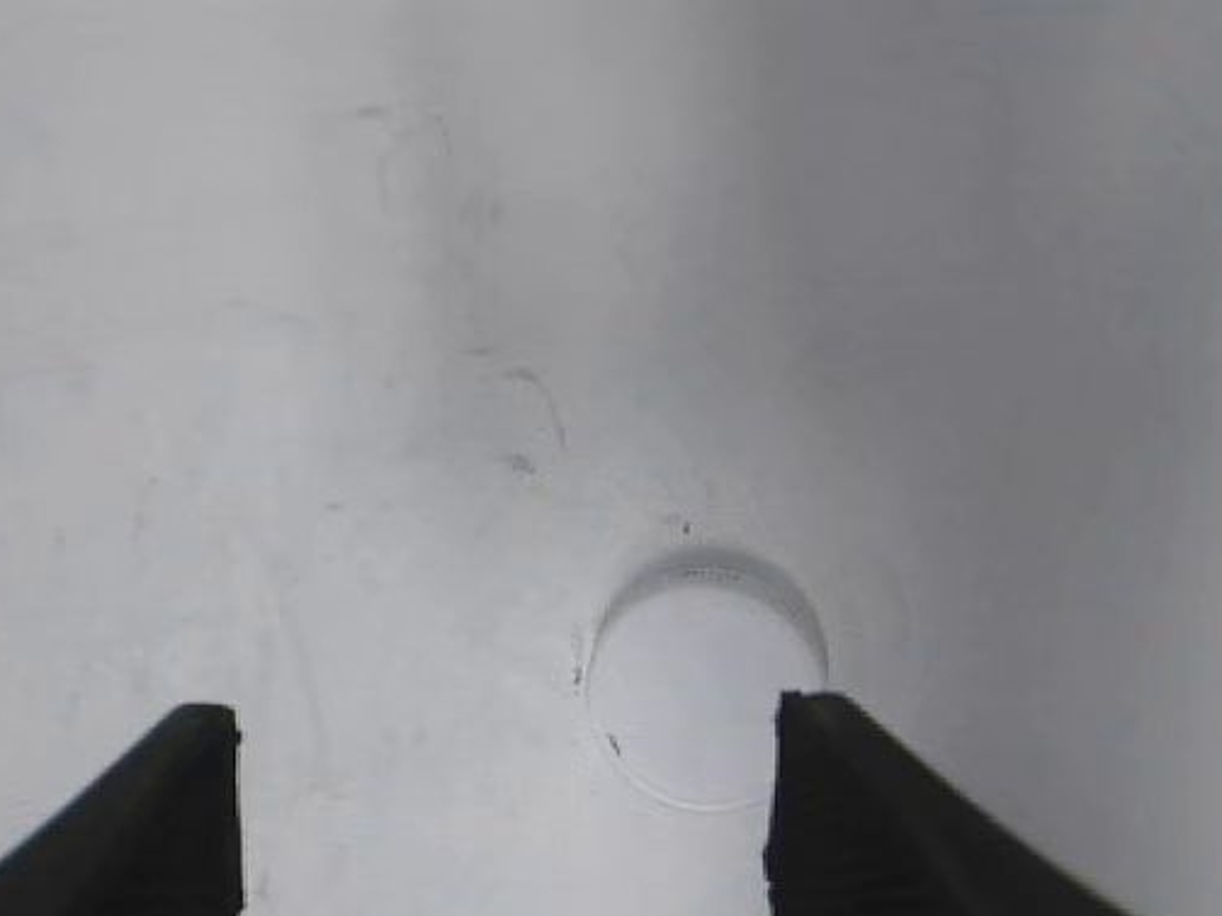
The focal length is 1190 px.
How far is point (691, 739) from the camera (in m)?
0.205
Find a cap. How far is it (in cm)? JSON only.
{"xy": [705, 674], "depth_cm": 20.2}
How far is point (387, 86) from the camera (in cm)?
19.2
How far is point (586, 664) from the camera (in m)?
0.207
